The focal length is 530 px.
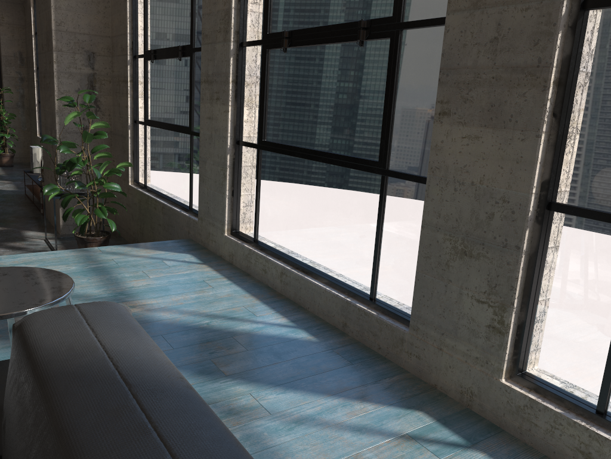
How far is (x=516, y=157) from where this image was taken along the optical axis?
1.77 m

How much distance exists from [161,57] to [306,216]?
251 centimetres

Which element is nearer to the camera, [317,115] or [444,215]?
[444,215]

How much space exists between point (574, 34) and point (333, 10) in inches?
51.2

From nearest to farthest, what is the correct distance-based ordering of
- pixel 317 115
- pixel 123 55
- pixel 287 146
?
1. pixel 317 115
2. pixel 287 146
3. pixel 123 55

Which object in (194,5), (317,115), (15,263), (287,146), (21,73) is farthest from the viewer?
(21,73)

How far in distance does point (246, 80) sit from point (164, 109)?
1528mm

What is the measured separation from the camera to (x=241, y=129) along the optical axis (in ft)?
11.5

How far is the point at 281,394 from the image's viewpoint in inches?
79.8

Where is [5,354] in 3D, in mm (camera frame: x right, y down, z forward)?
(-1240, 517, 2188)

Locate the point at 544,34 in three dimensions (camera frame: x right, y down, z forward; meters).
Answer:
(0.75, -0.61, 1.66)

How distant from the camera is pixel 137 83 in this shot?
5208mm

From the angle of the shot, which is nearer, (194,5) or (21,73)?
(194,5)

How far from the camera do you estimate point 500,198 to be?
1833 mm

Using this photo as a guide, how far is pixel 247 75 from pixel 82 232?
90.7 inches

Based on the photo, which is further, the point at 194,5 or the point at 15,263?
the point at 194,5

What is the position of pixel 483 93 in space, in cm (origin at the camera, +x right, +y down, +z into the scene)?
(62, -48, 186)

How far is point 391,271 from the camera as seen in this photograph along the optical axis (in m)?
2.42

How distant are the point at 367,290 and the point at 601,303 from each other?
112 cm

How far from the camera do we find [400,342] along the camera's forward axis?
230cm

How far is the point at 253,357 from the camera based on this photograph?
2.31m

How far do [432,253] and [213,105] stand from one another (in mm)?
2151

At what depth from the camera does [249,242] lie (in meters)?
3.48
